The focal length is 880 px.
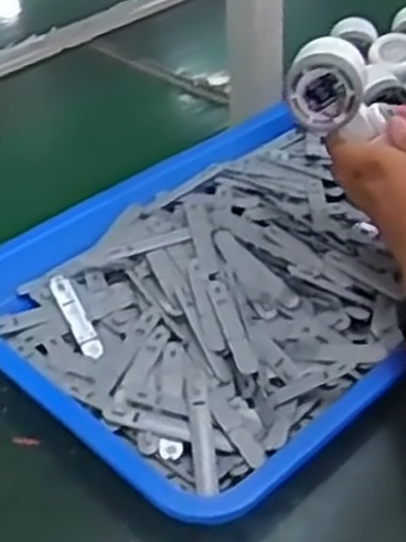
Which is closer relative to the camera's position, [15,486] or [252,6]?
[15,486]

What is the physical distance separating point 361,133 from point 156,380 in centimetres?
24.8

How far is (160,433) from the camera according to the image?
1.971ft

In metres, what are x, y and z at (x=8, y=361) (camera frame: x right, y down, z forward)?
(-0.140, 0.066, 0.645)

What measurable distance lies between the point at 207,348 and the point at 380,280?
0.517 ft

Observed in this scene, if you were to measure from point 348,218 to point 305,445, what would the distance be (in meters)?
0.278

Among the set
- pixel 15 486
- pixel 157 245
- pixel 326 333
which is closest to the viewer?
pixel 15 486

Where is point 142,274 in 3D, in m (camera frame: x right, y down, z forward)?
(-0.048, 0.003, 0.715)

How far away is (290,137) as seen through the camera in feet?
2.934

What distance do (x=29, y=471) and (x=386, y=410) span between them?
0.259 metres

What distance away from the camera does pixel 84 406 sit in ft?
2.014

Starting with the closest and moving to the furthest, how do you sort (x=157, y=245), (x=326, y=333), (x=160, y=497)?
(x=160, y=497) → (x=326, y=333) → (x=157, y=245)

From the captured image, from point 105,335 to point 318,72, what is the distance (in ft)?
0.837

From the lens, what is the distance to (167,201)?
2.615 ft

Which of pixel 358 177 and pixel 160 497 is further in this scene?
pixel 358 177

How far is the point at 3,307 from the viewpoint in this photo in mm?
742

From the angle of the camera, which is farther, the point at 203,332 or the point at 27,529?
the point at 203,332

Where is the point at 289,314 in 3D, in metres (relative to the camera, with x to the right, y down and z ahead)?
(0.067, 0.033, 0.675)

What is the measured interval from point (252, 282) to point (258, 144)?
8.39 inches

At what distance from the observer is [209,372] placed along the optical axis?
2.082 ft

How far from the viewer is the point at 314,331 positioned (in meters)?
0.662

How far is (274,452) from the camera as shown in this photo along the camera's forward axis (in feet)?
1.904

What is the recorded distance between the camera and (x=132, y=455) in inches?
22.71
